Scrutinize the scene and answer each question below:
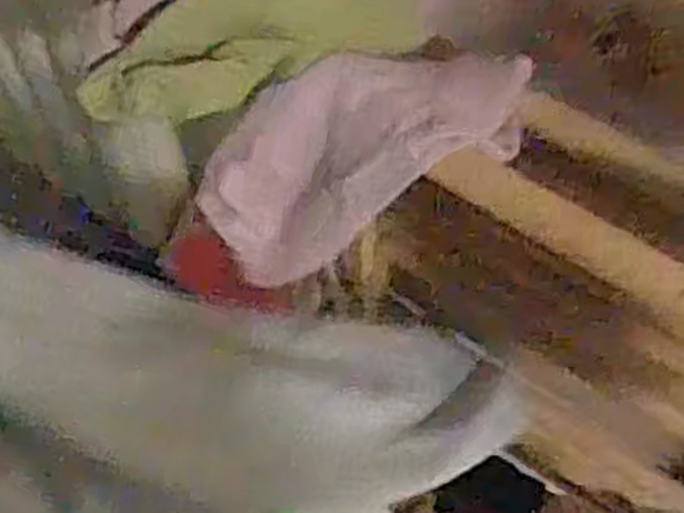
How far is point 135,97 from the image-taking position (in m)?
0.43

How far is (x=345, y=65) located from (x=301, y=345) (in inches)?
6.23

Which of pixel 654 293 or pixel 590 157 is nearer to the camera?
pixel 654 293

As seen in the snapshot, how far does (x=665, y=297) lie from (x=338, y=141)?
0.490 feet

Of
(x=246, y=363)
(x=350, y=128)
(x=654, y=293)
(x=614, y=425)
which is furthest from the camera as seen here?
(x=614, y=425)

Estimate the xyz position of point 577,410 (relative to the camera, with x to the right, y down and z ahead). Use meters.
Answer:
(0.197, 0.129, 0.792)

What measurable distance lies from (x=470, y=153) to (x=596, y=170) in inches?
5.21

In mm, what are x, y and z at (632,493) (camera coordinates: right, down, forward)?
(238, 194, 775)

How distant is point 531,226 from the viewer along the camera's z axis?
1.254ft

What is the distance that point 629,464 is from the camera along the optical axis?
775 mm

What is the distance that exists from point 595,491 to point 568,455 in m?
0.04

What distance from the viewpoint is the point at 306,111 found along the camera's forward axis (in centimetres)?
41.8

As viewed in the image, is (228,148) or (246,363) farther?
(246,363)

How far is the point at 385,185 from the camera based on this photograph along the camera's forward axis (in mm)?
399

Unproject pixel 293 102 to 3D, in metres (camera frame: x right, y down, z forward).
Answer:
(-0.022, -0.069, 0.419)

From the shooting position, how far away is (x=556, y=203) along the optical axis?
386mm

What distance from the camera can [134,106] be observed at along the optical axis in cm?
43.5

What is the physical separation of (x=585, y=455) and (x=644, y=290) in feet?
1.51

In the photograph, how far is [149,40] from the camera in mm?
425

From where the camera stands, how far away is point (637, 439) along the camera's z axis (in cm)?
77.0

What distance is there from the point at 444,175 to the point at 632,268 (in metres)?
0.09

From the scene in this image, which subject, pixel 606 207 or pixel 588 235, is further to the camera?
pixel 606 207

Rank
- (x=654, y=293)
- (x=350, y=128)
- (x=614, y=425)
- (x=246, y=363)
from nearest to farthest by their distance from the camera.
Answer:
1. (x=654, y=293)
2. (x=350, y=128)
3. (x=246, y=363)
4. (x=614, y=425)
